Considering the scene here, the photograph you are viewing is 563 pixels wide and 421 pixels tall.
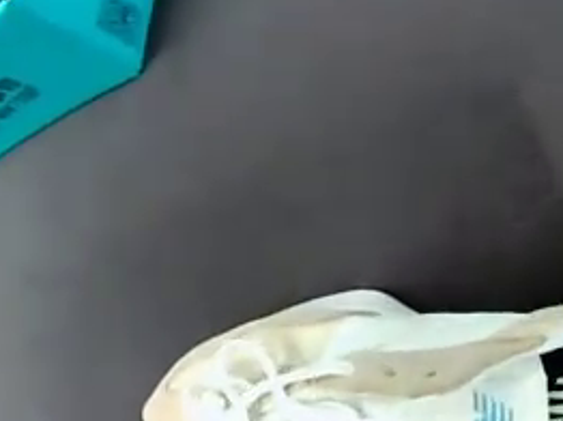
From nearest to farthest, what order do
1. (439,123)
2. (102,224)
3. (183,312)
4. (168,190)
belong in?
(439,123) → (183,312) → (168,190) → (102,224)

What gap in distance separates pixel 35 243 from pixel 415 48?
35.9 centimetres

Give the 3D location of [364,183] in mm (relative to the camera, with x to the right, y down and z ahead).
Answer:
(45, -15, 248)

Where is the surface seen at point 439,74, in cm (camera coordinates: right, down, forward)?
(8.5, -8.1, 24.1)

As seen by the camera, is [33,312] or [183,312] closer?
[183,312]

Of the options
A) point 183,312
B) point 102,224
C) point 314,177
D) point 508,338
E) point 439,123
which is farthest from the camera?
point 102,224

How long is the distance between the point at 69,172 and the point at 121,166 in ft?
0.239

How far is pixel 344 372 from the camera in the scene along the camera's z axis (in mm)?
151

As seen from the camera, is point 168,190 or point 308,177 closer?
point 308,177

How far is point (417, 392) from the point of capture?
129 mm

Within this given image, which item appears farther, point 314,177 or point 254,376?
point 314,177

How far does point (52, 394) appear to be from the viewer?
35.3 cm

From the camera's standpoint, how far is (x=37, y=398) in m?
0.366

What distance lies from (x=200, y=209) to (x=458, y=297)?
0.171 m

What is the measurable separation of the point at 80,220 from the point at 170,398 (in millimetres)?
209

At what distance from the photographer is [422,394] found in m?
0.128

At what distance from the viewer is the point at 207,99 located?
0.314 meters

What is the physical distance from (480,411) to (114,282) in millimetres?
280

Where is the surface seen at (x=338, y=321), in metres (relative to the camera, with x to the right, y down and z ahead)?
(0.023, 0.046, 0.185)

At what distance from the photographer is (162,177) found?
31.9 centimetres

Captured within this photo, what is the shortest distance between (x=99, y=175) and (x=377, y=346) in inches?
11.11

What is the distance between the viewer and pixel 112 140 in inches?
13.96

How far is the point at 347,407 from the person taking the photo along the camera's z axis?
13.9 cm
